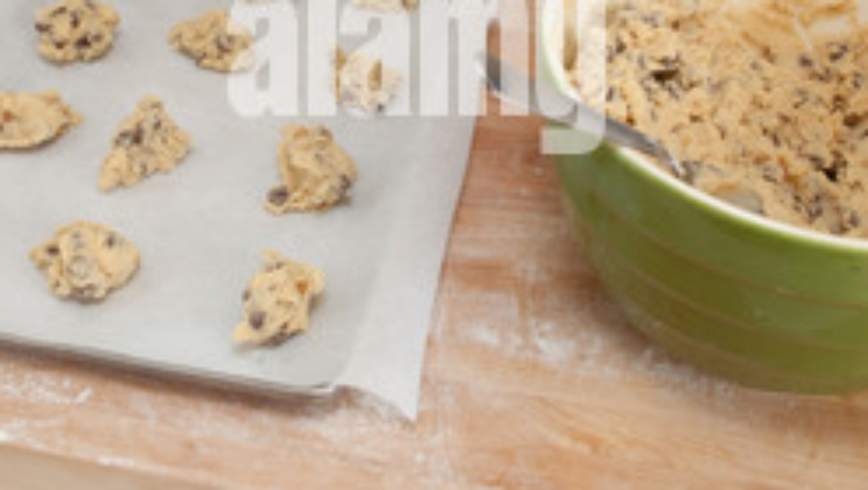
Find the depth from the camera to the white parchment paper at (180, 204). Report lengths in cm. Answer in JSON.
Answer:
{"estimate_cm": 79.3}
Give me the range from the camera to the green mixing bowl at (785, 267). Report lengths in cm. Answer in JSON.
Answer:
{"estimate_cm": 60.9}
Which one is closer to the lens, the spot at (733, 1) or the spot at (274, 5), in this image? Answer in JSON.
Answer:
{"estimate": "spot at (733, 1)"}
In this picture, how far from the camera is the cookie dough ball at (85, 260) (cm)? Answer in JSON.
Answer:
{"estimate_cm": 72.8}
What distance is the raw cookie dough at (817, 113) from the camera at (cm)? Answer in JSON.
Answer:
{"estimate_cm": 75.6}
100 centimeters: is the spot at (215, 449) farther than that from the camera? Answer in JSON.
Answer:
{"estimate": false}
